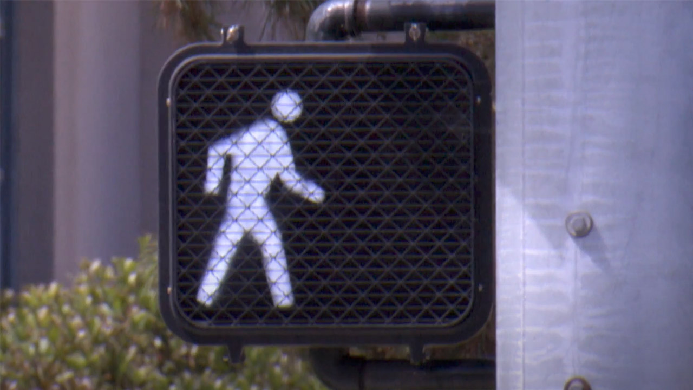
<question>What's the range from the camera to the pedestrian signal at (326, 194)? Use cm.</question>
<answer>Depth: 193 centimetres.</answer>
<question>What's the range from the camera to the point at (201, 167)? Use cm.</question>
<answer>Depth: 194 centimetres.</answer>
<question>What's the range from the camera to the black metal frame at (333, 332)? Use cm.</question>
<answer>Depth: 194 centimetres.</answer>
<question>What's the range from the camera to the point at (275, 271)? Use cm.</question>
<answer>Depth: 193 centimetres.</answer>
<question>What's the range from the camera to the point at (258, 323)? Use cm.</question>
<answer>Depth: 194 centimetres.</answer>
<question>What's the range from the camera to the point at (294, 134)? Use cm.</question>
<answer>Depth: 193 centimetres.</answer>
